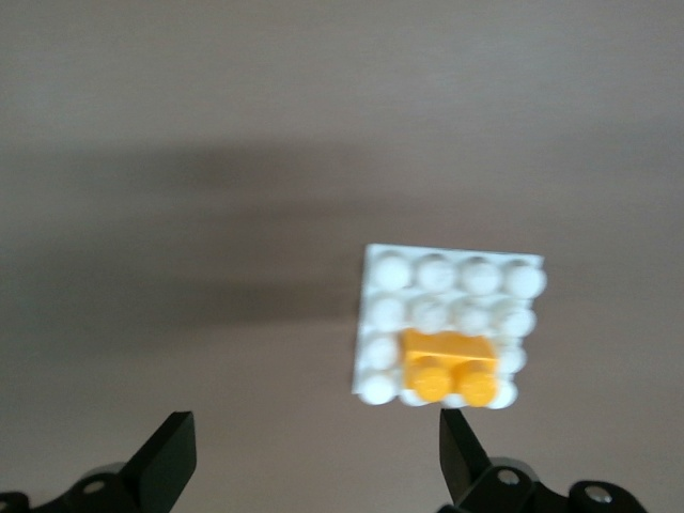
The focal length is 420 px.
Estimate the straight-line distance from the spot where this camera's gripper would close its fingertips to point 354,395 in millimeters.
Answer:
187

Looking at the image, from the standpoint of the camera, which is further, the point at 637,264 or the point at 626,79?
the point at 637,264

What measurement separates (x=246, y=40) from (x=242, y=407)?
275 mm

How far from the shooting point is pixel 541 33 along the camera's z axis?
0.259 m

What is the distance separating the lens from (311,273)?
30.7cm

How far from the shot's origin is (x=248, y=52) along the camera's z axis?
257 millimetres

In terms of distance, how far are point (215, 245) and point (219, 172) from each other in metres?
0.052

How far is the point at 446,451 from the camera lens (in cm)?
14.0

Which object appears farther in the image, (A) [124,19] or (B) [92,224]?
(B) [92,224]

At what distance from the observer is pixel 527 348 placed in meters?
0.334

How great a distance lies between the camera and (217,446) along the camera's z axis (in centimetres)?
35.6

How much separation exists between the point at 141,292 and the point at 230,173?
11.4 centimetres

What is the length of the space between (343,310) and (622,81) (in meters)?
0.245

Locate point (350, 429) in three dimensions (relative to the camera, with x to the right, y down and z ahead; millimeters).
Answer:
(4, 144, 354)

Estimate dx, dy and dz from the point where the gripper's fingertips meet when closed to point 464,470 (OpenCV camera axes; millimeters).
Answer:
(44, -3, -47)

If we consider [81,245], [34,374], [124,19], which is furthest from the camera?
[34,374]

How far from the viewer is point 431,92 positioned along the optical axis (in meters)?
0.268

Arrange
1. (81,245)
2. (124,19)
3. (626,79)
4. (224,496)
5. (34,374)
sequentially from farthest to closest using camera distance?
(224,496)
(34,374)
(81,245)
(626,79)
(124,19)

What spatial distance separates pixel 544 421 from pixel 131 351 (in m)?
0.349

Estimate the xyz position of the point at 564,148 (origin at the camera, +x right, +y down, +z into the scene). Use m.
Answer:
(0.150, -0.078, 0.282)

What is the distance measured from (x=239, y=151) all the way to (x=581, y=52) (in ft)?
0.756

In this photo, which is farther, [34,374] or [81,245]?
[34,374]

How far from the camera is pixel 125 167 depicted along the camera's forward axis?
277 millimetres

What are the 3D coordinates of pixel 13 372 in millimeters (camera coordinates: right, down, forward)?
(-263, 88, 326)

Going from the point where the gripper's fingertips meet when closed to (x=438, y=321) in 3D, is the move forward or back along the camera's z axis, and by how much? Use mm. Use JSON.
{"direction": "forward", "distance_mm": 135}

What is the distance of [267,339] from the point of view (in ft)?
1.060

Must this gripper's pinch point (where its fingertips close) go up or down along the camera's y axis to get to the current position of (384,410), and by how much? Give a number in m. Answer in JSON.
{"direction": "down", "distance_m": 0.064}
